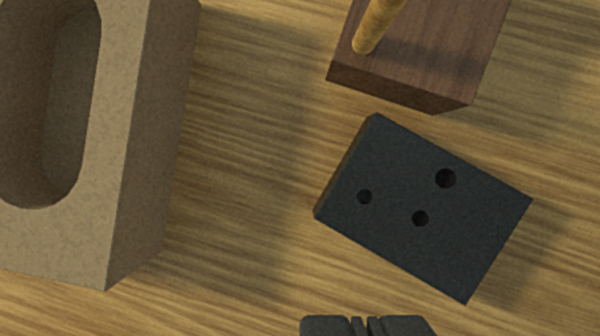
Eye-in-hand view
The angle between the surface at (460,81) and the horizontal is 0 deg.
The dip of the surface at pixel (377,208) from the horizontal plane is 1 deg.
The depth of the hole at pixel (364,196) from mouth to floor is 9 millimeters.
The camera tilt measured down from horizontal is 87 deg.
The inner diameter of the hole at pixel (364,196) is 7 millimeters.
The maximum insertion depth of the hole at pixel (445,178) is 16 millimeters.
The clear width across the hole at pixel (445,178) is 10 millimeters.
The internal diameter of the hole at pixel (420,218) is 8 millimeters.
